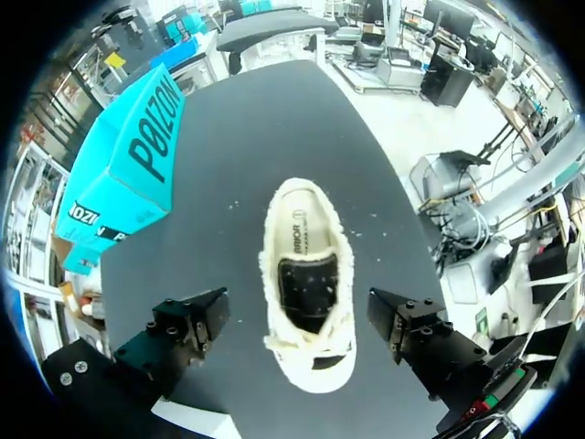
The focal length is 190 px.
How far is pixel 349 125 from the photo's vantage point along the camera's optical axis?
0.318 m

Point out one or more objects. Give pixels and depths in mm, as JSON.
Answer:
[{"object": "shoe", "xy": [308, 284], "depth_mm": 175}]

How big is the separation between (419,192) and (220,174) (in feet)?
3.343

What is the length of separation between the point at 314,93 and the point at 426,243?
0.375 m

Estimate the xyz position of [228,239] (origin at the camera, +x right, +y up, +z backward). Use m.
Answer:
(-0.102, -0.020, -0.268)

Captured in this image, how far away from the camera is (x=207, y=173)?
1.014 ft

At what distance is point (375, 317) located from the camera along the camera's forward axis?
91mm

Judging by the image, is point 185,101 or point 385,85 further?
point 385,85

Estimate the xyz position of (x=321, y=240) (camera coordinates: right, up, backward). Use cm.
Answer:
(2.7, -1.8, -22.8)

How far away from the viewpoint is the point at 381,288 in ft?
0.752

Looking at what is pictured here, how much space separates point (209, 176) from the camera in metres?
0.307

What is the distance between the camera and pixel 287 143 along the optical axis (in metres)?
0.313

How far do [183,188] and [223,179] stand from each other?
8.6cm

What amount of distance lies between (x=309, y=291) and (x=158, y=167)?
0.324 meters

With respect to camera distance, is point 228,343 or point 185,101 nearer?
point 228,343

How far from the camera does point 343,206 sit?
26.9 centimetres

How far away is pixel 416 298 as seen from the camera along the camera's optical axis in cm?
21.9

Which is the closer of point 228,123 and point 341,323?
point 341,323
